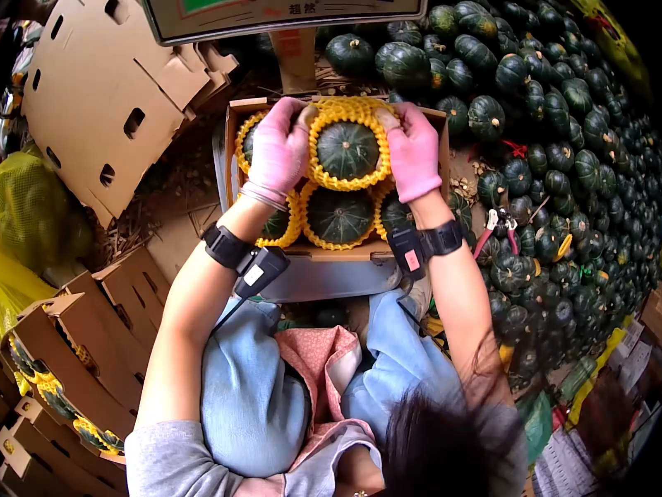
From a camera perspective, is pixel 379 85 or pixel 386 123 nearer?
pixel 386 123

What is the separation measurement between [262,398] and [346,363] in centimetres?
22.2

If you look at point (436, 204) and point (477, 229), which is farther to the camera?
point (477, 229)

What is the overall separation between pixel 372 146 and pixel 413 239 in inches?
4.52

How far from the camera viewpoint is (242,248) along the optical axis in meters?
0.264

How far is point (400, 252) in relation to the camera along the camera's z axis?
0.289 m

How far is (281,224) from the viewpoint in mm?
342

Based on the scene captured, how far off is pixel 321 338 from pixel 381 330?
10.5 centimetres

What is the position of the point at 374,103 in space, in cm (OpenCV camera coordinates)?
(5.3, -16.3, 25.1)

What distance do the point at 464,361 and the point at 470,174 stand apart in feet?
1.363

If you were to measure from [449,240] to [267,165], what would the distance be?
21.9cm

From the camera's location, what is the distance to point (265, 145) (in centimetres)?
24.1

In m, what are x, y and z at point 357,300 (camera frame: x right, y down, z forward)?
(0.064, 0.123, 0.595)

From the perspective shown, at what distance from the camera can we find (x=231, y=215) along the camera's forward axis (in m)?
0.252

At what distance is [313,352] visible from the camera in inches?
15.81

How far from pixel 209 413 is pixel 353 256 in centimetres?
26.9

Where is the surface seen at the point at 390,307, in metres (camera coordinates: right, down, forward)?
(0.101, 0.099, 0.413)

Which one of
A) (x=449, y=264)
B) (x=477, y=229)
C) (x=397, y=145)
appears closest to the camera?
(x=397, y=145)

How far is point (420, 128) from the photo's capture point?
252mm

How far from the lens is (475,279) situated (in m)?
0.281

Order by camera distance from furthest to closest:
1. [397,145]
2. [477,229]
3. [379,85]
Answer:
1. [477,229]
2. [379,85]
3. [397,145]

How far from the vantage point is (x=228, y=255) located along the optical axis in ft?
0.833

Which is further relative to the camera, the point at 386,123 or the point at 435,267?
the point at 435,267
